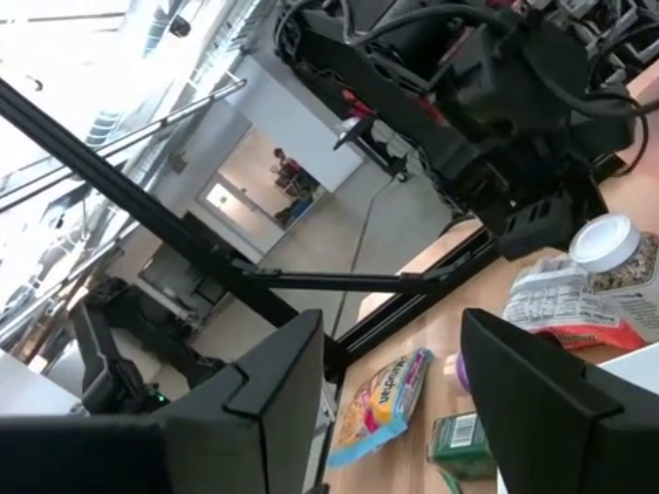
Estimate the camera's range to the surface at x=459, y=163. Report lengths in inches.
I'd estimate 20.4in.

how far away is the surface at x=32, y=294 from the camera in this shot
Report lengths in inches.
Estimated at 170.6in.

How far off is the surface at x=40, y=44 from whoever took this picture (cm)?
Its depth is about 326.9cm.

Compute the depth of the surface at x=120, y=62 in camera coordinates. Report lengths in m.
I'd say 4.001m.

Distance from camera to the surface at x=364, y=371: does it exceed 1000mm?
No

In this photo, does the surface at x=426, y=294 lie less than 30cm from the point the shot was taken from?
No

